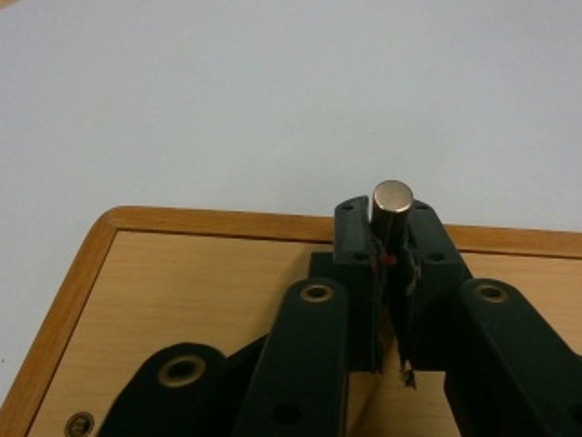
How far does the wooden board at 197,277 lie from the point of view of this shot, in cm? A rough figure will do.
It's roughly 10 centimeters from the lens.

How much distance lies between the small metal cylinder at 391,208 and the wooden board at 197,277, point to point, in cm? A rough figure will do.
Roughly 5 centimeters in a straight line.

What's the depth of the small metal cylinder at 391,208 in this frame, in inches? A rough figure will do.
About 3 inches from the camera.

